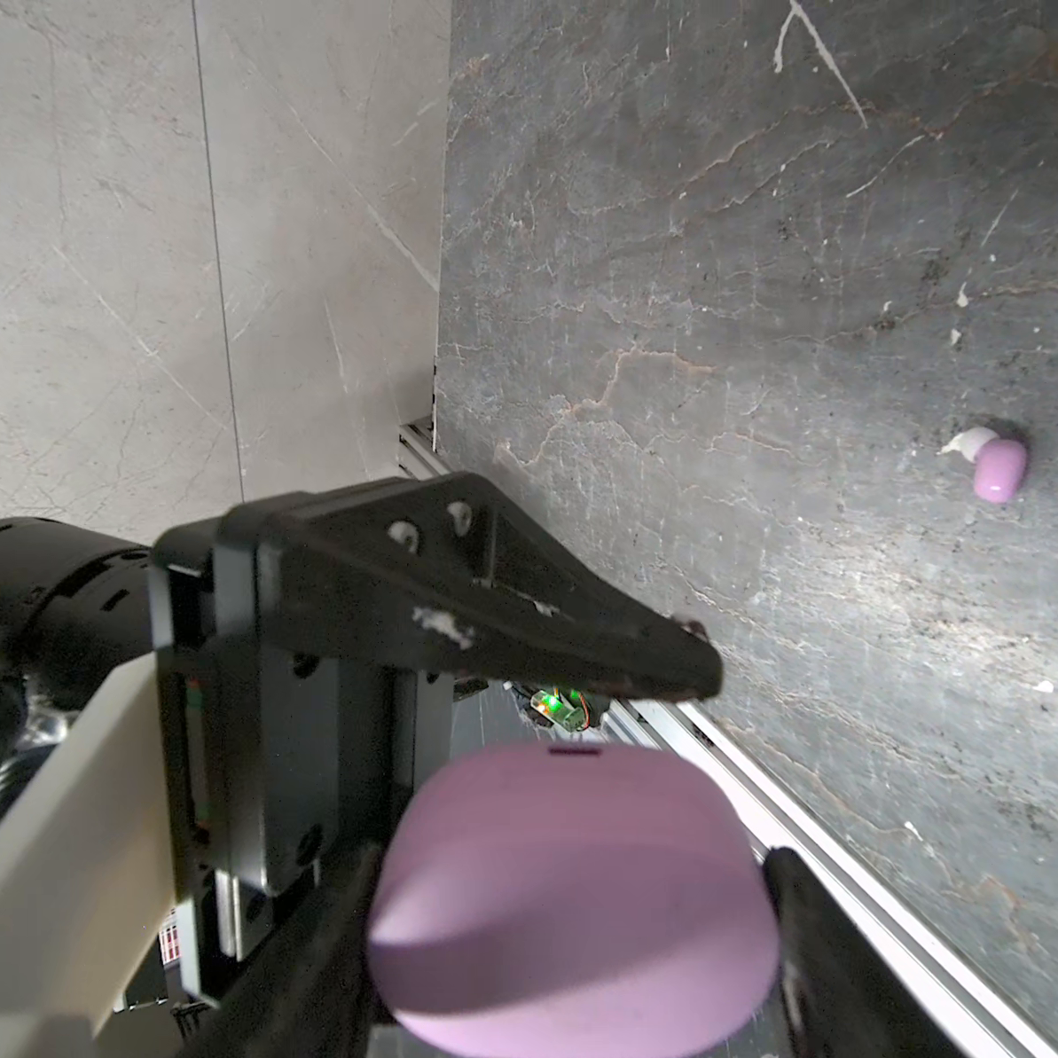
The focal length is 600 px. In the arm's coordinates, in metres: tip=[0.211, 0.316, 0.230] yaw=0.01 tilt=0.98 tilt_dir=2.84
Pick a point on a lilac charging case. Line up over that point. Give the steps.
Lilac charging case: at (570, 928)
Spot straight below the gripper: (566, 873)
Gap right in the picture ≈ 0.007 m
Gap up in the picture ≈ -0.002 m
Picture right, in the arm's axes = (cos(yaw), sin(yaw)) = (cos(0.01), sin(0.01)) = (1.000, 0.010)
Picture up, in the arm's axes = (-sin(yaw), cos(yaw)) = (-0.010, 1.000)
Move = gap right × picture right + gap up × picture up = 0.007 × (1.000, 0.010) + (-0.002) × (-0.010, 1.000) = (0.007, -0.002) m
Target = tip + move = (0.211, 0.316) + (0.007, -0.002) = (0.218, 0.314) m
Length of the move = √(0.007² + (-0.002)²) = 0.007 m
Lined up already (within 0.02 m)? 0.007 < 0.02, so yes
